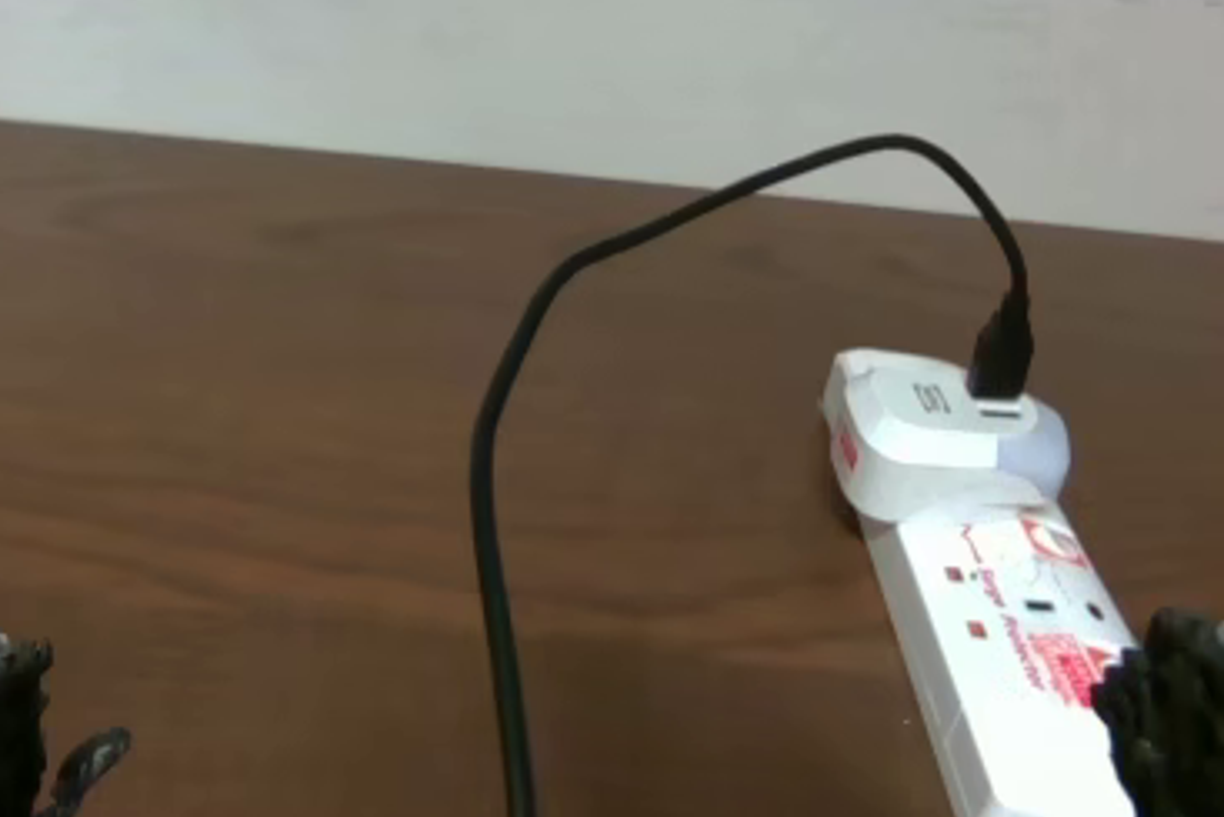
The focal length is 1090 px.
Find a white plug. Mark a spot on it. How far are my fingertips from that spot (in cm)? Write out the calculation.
Where the fingertips would meet: at (551, 732), depth ≈ 9.5 cm
White plug: at (952, 461), depth ≈ 33.9 cm
Forward = object depth - fingertip depth = 33.9 - 9.5 = 24.4 cm
Right of the fingertips ≈ 12.5 cm
Down from the fingertips ≈ 0.5 cm
Straight-line distance = √(forward² + right² + down²) = √(24.4² + 12.5² + 0.5²) = 27.4 cm
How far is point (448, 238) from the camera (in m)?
0.54
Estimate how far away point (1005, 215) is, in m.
0.63
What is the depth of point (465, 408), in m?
0.42
